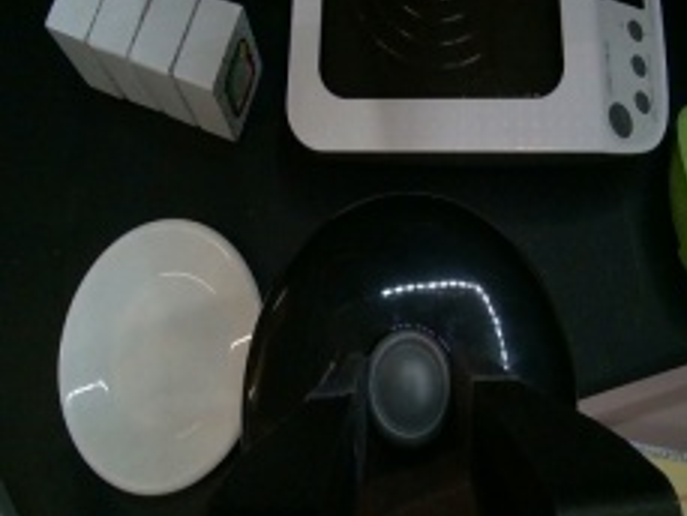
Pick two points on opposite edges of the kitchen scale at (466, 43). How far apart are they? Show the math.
True span ≈ 17.9 cm
Edges: (292, 45), (661, 45)
Span in pixels = 661 - 292 = 369 px
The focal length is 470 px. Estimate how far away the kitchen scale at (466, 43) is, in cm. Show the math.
Depth = focal length · true span / span in pixels = 470 · 17.9 / 369 = 22.8 cm
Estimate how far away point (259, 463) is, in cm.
8.5
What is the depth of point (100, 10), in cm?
23.4
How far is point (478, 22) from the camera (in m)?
0.230
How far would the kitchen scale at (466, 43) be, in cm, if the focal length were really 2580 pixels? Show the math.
Depth = focal length · true span / span in pixels = 2580 · 17.9 / 369 = 125.2 cm
